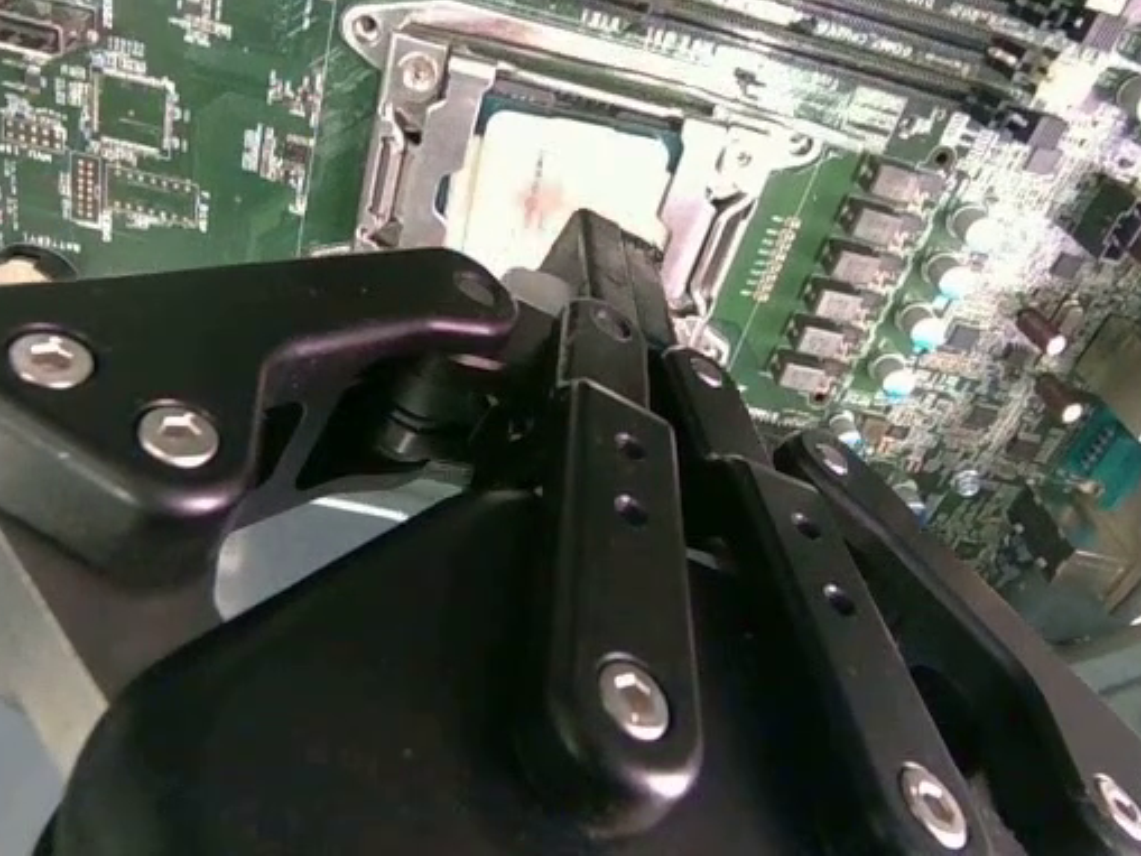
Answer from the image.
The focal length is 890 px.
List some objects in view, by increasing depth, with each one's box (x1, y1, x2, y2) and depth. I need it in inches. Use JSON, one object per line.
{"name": "silver capacitor", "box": [946, 204, 1004, 253], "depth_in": 7.7}
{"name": "silver capacitor", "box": [926, 253, 977, 300], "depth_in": 7.9}
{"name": "silver capacitor", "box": [827, 410, 863, 448], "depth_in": 9.0}

